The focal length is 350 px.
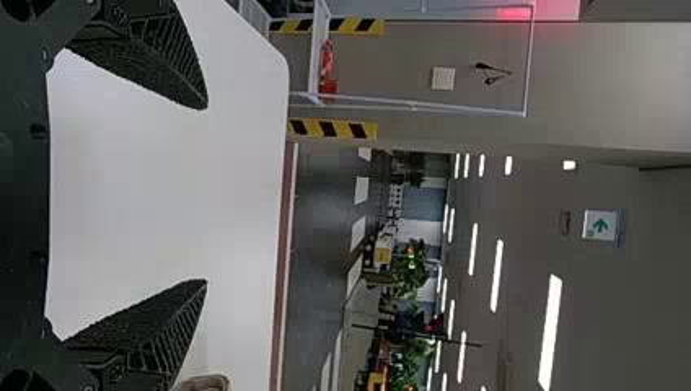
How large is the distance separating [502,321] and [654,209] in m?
3.78

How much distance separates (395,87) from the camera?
211.5 cm

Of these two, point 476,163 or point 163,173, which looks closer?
point 163,173

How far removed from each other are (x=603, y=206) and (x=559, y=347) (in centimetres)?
159.3

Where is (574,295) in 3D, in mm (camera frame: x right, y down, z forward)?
(2259, 1005, 3454)

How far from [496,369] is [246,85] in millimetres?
6547

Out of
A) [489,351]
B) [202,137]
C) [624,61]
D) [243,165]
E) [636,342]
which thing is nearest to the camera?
[202,137]

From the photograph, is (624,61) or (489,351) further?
(489,351)

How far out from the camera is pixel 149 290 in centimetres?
33.1

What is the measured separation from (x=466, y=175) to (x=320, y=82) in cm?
720.1

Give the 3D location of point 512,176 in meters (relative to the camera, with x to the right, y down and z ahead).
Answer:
(2.803, -0.290, 5.911)

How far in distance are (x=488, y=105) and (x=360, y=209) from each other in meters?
5.70

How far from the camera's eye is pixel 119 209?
0.946ft

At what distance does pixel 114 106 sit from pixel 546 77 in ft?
7.20

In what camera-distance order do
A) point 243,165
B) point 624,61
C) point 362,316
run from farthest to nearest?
point 362,316 > point 624,61 > point 243,165

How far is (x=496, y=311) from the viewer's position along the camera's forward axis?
20.067 ft

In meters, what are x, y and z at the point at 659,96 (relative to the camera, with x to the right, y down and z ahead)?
(1.653, -0.513, 1.843)

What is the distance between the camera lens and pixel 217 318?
461 millimetres

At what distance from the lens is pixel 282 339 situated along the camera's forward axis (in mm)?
3204

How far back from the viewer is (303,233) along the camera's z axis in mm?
3656

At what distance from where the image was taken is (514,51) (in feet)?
6.47

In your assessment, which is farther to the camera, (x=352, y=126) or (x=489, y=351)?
(x=489, y=351)

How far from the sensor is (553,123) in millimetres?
1943
